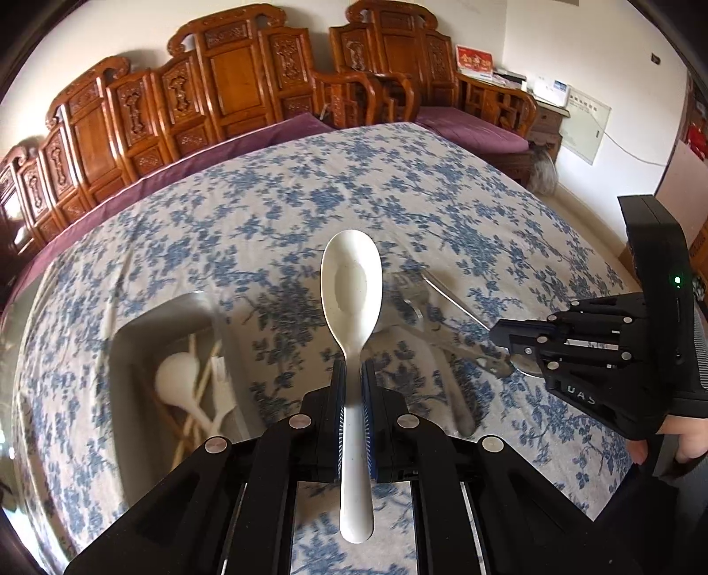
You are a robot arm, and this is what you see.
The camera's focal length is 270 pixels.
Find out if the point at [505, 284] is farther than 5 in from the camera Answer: Yes.
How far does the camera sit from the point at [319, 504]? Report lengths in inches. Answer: Its depth is about 6.2 in.
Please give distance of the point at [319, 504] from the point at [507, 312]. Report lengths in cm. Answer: About 24.8 cm apart.
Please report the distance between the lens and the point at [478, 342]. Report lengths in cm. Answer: The depth is 23.3 cm.
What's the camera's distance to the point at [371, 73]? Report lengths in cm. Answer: It's roughly 56.3 cm from the lens.
